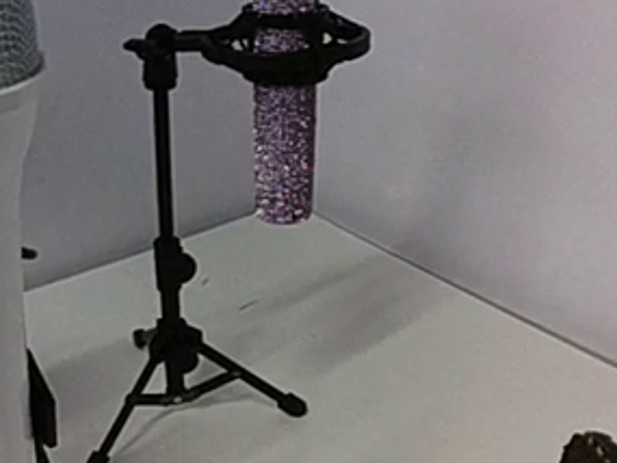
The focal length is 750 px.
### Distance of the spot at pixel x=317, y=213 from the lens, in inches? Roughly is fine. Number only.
38

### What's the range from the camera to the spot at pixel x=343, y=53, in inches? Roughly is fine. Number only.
17

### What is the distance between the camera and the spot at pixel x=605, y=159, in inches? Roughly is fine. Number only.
25

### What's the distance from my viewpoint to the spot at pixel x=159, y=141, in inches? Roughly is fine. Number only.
19

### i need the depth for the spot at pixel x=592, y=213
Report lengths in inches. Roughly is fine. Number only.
26

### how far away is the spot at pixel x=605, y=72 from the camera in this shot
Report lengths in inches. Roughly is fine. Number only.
24

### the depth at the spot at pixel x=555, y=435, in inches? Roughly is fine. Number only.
23

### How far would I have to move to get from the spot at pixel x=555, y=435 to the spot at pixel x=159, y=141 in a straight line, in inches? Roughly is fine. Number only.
15

